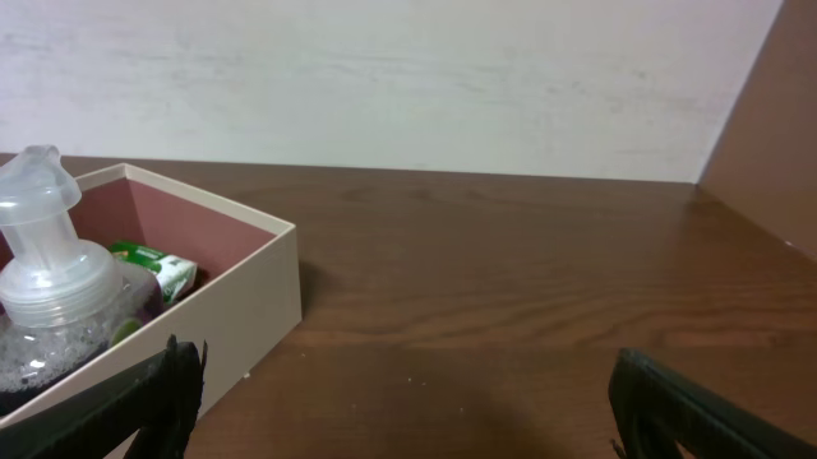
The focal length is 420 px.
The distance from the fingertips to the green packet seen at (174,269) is 0.310 meters.
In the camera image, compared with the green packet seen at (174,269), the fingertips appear lower.
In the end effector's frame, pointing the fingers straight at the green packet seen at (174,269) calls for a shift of 0.192 meters left and 0.102 meters down.
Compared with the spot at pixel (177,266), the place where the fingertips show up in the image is lower.
